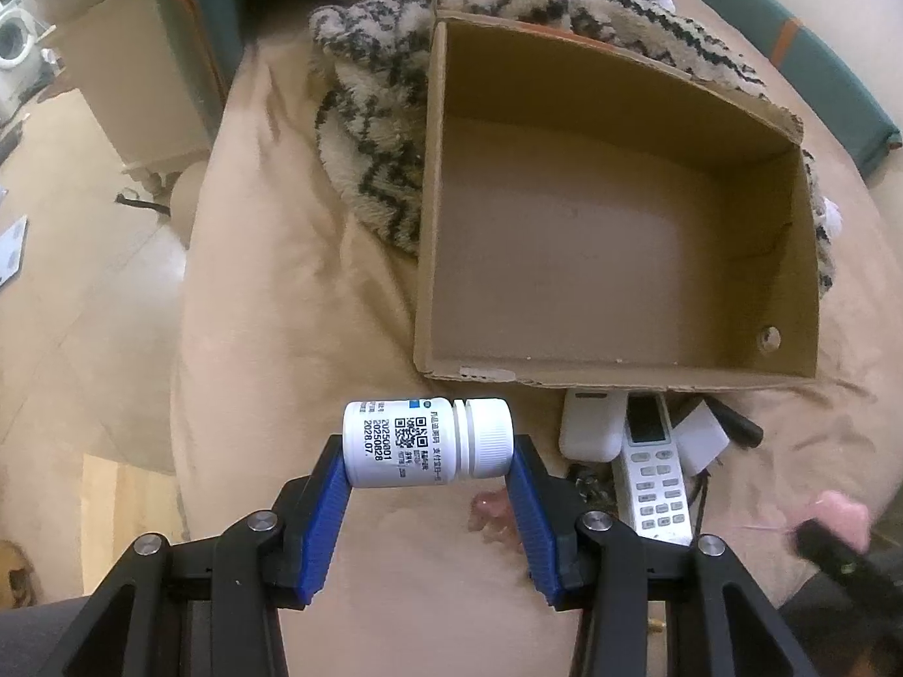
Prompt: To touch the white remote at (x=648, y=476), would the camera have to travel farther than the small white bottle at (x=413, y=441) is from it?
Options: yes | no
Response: yes

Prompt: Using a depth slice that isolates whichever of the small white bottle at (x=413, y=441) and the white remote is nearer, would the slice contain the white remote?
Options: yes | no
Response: no

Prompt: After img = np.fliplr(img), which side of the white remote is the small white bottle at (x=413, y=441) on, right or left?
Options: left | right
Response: right

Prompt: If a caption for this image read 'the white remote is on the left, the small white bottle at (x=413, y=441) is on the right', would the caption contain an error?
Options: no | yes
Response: yes

